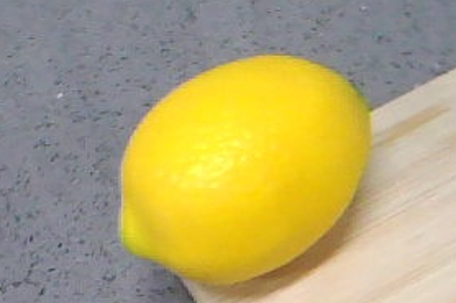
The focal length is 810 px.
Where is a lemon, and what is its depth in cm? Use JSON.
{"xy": [245, 164], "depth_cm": 22.7}
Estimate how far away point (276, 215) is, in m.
0.230
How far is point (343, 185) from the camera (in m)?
0.243
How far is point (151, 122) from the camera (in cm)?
24.6
